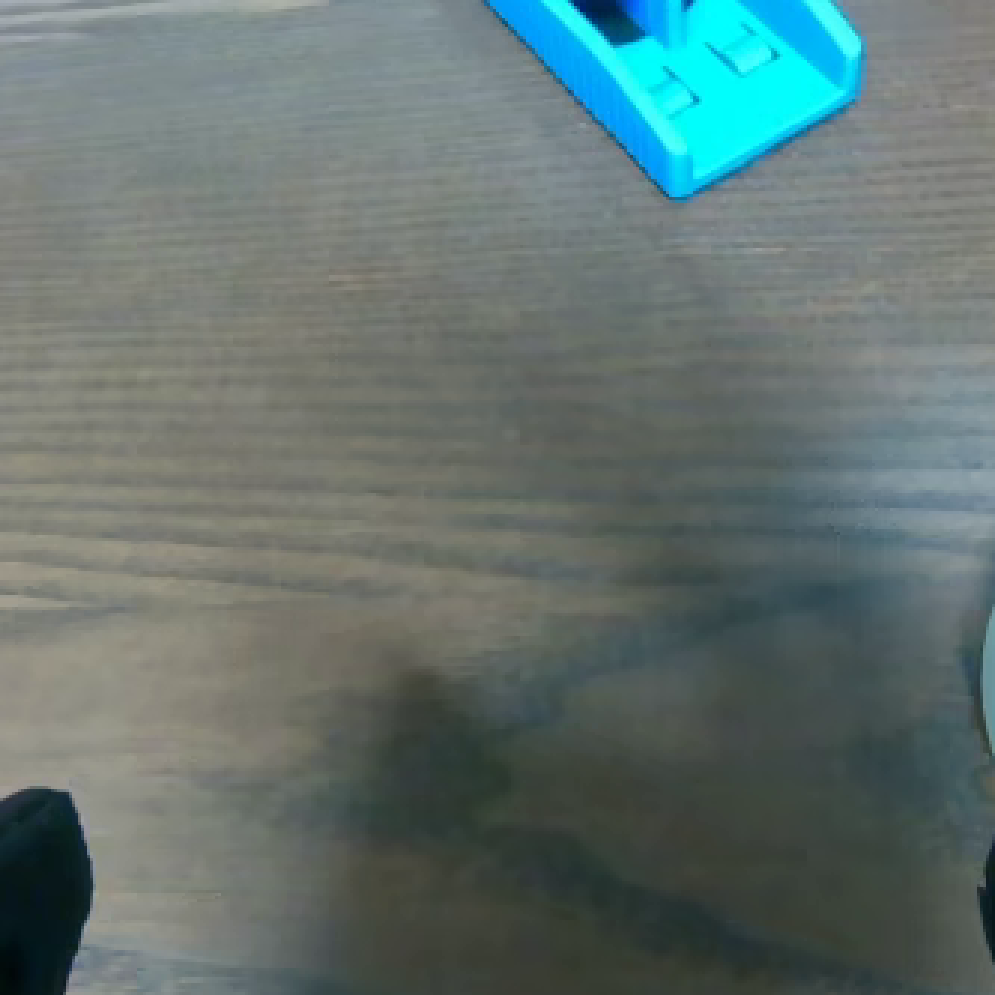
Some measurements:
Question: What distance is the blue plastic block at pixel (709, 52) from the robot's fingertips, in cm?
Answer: 19.7

